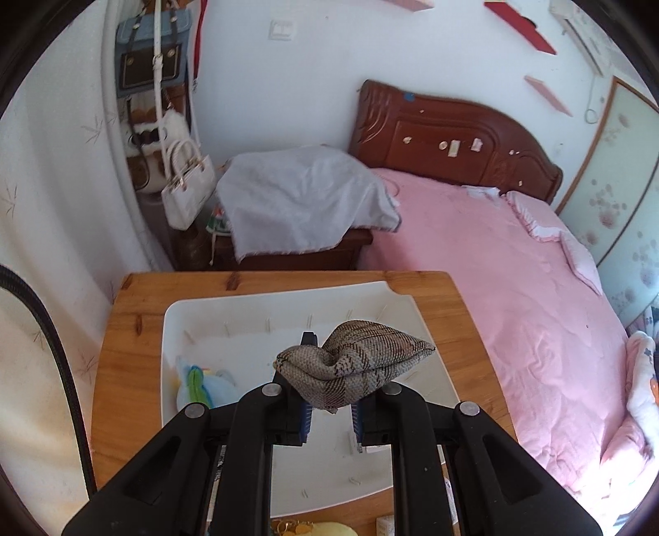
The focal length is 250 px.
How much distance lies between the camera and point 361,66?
0.600 m

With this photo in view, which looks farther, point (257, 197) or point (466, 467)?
point (257, 197)

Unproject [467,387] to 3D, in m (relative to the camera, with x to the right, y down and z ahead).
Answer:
(0.203, 0.165, 0.311)

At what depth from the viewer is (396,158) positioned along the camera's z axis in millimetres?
832

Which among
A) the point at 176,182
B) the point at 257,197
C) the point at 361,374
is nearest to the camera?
the point at 361,374

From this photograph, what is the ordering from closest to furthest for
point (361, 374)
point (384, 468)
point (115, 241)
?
point (361, 374)
point (384, 468)
point (115, 241)

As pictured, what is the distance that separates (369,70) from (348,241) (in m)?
0.582

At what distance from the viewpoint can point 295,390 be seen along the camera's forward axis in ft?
0.254

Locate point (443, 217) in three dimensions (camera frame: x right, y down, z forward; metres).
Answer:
(0.371, -0.196, 0.765)

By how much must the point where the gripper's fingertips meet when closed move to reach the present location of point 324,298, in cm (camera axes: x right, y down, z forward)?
(-0.8, -0.9, 16.3)

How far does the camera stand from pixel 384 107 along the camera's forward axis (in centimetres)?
68.9

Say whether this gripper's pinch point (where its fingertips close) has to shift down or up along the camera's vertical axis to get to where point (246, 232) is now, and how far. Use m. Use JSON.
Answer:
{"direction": "up", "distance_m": 0.138}

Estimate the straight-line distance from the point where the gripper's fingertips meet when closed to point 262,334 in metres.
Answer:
0.211

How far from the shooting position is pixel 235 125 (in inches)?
25.80

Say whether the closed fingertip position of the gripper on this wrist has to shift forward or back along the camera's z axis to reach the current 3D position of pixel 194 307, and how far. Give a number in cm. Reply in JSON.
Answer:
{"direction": "forward", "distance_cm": 12.3}

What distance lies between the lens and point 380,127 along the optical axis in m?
0.738

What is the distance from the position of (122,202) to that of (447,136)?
101.8 centimetres

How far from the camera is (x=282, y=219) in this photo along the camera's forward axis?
580 mm

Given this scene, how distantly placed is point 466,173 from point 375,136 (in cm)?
46.1

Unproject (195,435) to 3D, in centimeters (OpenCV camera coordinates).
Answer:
(-3.8, 4.4, 5.3)

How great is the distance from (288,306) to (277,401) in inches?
8.67

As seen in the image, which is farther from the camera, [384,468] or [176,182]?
[176,182]

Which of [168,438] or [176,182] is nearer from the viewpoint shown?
[168,438]

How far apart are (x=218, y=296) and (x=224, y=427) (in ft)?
1.026

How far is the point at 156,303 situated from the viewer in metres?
0.325

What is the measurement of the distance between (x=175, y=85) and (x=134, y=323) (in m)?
0.484

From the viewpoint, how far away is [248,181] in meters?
0.571
